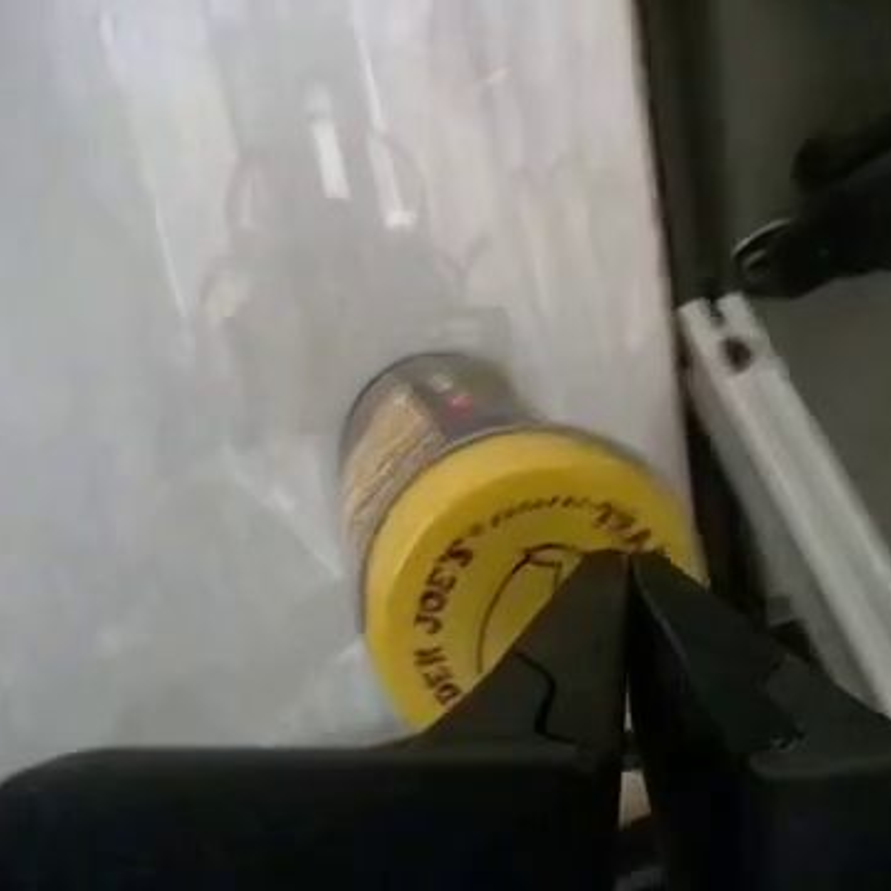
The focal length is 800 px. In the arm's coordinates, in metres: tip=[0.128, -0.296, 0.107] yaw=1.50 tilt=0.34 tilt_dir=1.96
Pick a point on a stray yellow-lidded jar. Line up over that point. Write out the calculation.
Stray yellow-lidded jar: pixel (501, 558)
Going straight down, the gripper lands at: (455, 432)
Error right in the image ~ -0.014 m (measured parallel to the ground, though from here the point appears right of the landing spot)
Error up in the image ~ 0.001 m
Image right, in the arm's axes = (cos(yaw), sin(yaw)) = (cos(1.50), sin(1.50)) = (0.071, 0.997)
Image up, in the arm's axes = (-sin(yaw), cos(yaw)) = (-0.997, 0.071)
Move = error right * image right + error up * image up = -0.014 * (0.071, 0.997) + 0.001 * (-0.997, 0.071) = (-0.002, -0.014) m
Goal = tip + move = (0.128, -0.296) + (-0.002, -0.014) = (0.126, -0.310) m
Length of the move = sqrt((-0.002)**2 + (-0.014)**2) = 0.014 m
Lined up to begin with (within 0.02 m)? 0.014 < 0.02, so yes
